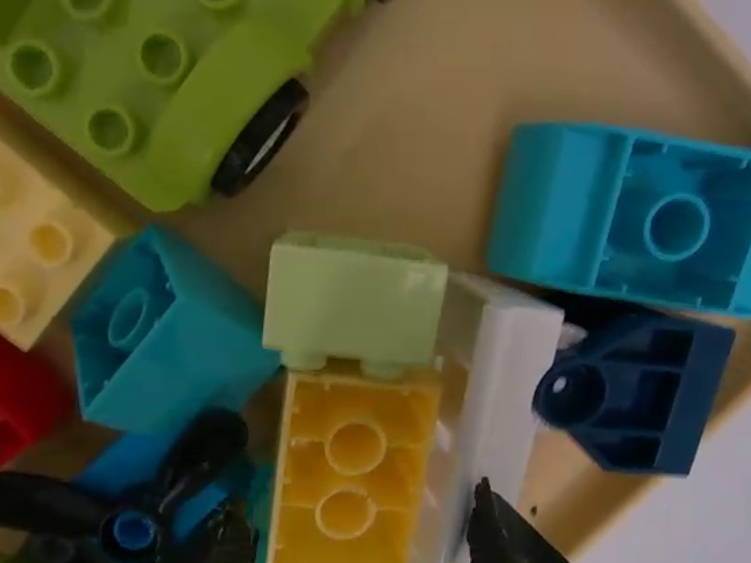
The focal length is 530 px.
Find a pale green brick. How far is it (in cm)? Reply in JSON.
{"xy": [356, 304], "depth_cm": 9.4}
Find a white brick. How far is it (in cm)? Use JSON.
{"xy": [515, 396], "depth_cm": 9.5}
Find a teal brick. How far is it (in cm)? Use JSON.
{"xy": [637, 217], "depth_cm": 11.1}
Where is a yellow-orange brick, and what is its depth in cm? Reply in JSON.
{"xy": [348, 511], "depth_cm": 10.8}
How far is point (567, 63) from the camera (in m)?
0.120
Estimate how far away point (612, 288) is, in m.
0.111
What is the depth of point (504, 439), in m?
0.097
